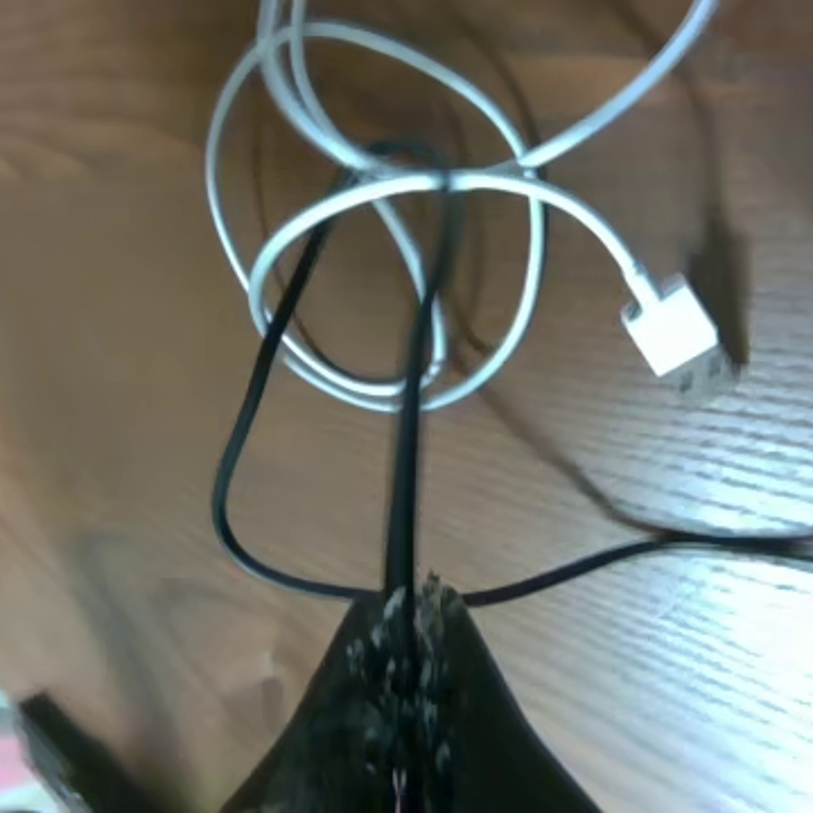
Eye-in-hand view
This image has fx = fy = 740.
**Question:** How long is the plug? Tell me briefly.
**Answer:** Along its longest axis, the plug measures 2.3 cm.

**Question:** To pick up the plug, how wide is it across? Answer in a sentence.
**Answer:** From the image, the width of the plug is estimated at 1.5 cm.

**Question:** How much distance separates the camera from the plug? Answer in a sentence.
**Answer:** Judging by eye, the plug is 14.8 cm from the camera.

